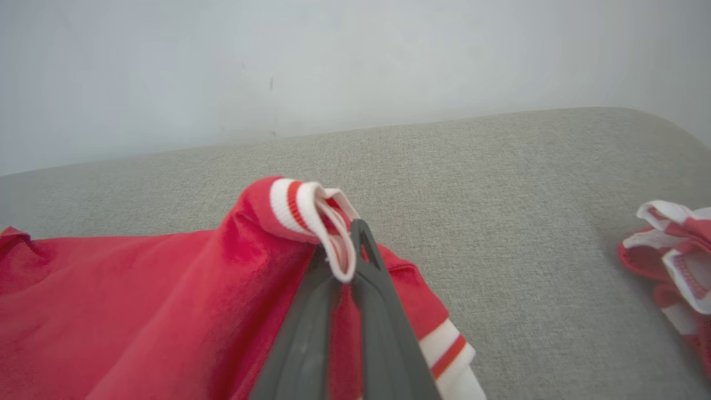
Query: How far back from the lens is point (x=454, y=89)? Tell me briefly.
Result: The distance between the lens and point (x=454, y=89) is 43.4 centimeters.
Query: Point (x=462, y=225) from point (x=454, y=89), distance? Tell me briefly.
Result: The distance separating point (x=462, y=225) and point (x=454, y=89) is roughly 32.6 centimeters.
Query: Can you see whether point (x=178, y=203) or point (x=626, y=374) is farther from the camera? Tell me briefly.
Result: From the camera's viewpoint, the farther of point (x=178, y=203) and point (x=626, y=374) is point (x=178, y=203).
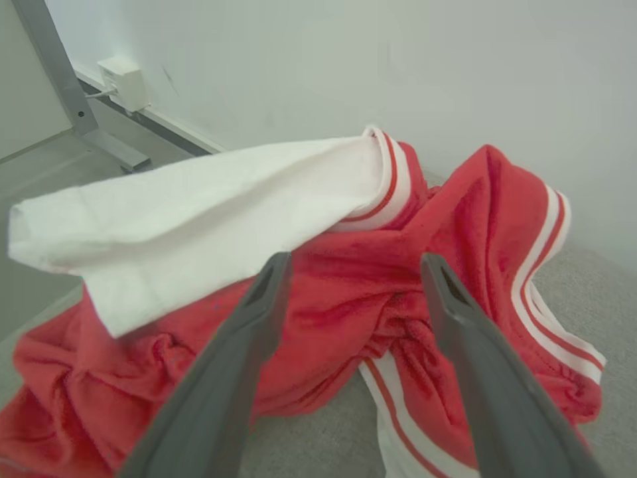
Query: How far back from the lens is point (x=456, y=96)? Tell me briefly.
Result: The distance between the lens and point (x=456, y=96) is 36.7 centimeters.
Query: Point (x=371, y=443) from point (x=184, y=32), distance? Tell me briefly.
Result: The distance separating point (x=371, y=443) and point (x=184, y=32) is roughly 64.1 centimeters.
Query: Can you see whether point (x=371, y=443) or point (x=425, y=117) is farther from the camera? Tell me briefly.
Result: From the camera's viewpoint, the farther of point (x=371, y=443) and point (x=425, y=117) is point (x=425, y=117).
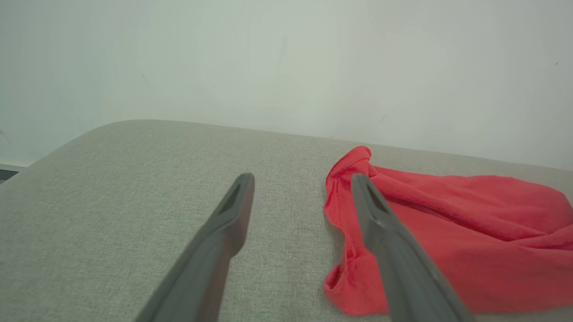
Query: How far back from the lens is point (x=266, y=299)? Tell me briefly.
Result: The distance between the lens and point (x=266, y=299) is 17.6 centimeters.
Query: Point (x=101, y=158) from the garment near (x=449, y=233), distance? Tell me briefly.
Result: The distance separating point (x=101, y=158) and the garment near (x=449, y=233) is roughly 41.1 centimeters.
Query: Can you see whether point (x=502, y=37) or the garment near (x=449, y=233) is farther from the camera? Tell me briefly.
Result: From the camera's viewpoint, the farther of point (x=502, y=37) and the garment near (x=449, y=233) is point (x=502, y=37).
